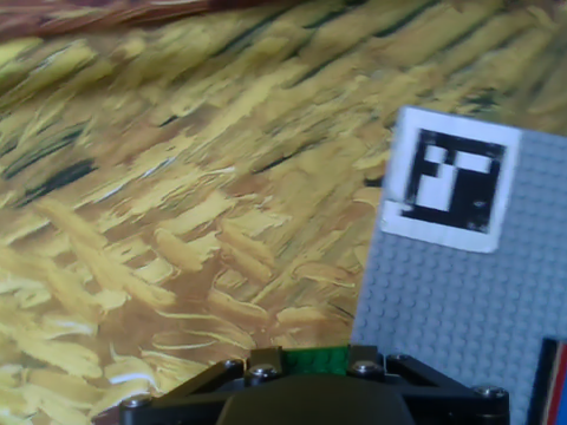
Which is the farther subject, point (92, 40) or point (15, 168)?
point (15, 168)

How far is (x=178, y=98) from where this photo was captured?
0.298 meters

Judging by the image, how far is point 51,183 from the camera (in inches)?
11.87

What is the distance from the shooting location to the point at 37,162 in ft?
0.991

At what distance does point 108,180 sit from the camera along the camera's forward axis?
0.300 metres

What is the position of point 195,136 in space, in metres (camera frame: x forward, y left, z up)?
(0.297, 0.048, 0.042)

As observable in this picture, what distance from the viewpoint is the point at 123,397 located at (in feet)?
0.979

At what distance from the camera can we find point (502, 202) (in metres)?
0.286

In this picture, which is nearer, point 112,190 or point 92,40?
point 92,40

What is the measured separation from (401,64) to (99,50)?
0.158m

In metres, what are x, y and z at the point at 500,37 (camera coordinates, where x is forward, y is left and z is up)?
(0.287, -0.119, 0.097)

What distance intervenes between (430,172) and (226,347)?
14.7 cm

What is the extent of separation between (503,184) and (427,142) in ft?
0.158

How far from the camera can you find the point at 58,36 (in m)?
0.283

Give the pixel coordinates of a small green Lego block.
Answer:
[311,357]

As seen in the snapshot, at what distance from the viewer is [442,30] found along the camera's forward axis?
0.287 m
